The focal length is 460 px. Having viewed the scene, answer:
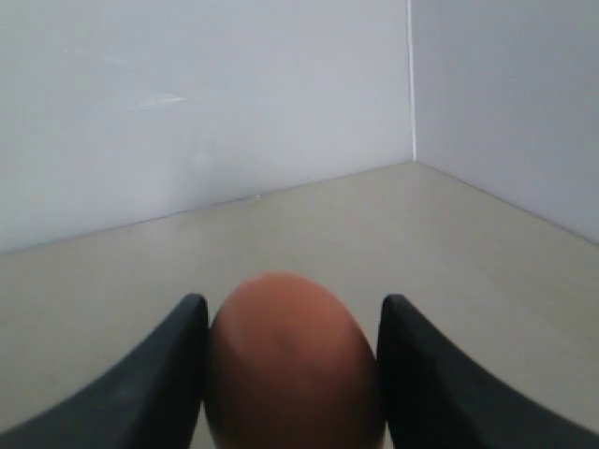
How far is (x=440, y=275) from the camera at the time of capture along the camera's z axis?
0.369 m

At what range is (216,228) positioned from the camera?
0.530 meters

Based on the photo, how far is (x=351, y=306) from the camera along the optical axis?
0.347 metres

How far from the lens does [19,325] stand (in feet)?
1.283

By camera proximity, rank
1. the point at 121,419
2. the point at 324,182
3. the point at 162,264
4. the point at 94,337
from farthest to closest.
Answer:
the point at 324,182 > the point at 162,264 > the point at 94,337 > the point at 121,419

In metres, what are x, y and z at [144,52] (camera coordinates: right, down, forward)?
(-0.169, -0.169, 0.512)

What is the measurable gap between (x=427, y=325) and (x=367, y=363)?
15mm

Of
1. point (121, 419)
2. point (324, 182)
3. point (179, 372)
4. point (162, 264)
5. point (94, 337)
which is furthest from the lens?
point (324, 182)

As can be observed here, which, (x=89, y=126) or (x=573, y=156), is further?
(x=89, y=126)

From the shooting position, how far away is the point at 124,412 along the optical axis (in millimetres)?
69

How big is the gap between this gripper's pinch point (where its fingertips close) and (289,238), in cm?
35.7

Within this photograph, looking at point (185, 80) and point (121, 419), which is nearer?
point (121, 419)

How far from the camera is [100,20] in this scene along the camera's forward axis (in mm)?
491

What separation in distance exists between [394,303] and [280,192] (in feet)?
1.665

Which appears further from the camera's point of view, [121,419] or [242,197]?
[242,197]

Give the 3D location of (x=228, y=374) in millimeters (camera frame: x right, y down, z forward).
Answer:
(-14, 34, 94)

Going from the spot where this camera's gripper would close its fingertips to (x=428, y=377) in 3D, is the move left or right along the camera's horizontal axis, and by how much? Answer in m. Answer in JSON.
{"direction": "right", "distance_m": 0.024}

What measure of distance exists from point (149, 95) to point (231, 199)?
0.529 ft

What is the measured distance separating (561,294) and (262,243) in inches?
10.52

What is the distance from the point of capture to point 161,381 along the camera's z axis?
8.0 cm

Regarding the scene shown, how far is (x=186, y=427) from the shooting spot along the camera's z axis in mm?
99

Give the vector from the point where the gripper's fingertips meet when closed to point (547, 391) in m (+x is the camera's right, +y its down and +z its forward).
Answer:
(0.133, 0.067, 0.127)

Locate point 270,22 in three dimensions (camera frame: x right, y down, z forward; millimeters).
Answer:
(-32, -211, 535)

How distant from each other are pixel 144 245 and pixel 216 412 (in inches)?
17.58

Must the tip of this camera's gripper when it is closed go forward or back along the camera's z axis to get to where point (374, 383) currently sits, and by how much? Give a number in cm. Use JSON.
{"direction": "back", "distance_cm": 2.1}

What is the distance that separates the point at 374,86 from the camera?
59.5 centimetres

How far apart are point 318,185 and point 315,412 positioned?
540 mm
